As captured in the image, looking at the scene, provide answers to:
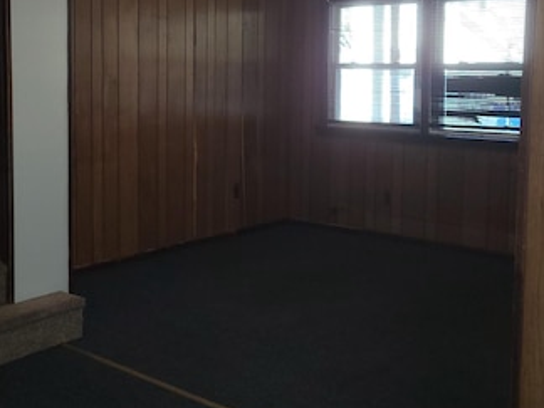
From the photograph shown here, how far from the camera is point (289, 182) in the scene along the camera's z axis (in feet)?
22.6

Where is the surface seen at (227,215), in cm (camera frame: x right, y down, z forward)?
(-38, 10, 629)

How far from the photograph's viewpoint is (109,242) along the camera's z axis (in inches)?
208

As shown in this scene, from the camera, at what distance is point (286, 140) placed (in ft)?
22.2

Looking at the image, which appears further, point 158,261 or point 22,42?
point 158,261

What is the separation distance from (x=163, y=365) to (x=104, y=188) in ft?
6.08

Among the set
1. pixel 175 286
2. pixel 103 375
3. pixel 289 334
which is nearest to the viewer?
pixel 103 375

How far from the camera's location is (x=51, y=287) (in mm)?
3963

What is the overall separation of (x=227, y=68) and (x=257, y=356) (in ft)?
9.61

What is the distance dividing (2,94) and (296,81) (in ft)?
11.8

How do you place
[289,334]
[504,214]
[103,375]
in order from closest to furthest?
[103,375], [289,334], [504,214]

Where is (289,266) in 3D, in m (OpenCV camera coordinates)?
(0.12, 0.44, 5.50)

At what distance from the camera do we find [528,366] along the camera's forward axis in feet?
7.83

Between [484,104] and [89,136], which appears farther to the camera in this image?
[484,104]

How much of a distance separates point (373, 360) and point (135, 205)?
2292 millimetres

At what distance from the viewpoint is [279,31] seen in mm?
6538

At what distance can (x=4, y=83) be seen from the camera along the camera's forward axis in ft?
11.6

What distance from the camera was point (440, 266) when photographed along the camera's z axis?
561 centimetres

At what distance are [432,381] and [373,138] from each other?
10.0 feet

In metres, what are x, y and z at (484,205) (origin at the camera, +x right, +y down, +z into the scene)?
(1.59, 0.00, 5.92)

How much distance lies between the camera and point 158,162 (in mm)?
5565

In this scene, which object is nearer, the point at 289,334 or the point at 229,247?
the point at 289,334

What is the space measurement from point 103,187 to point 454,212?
2752mm
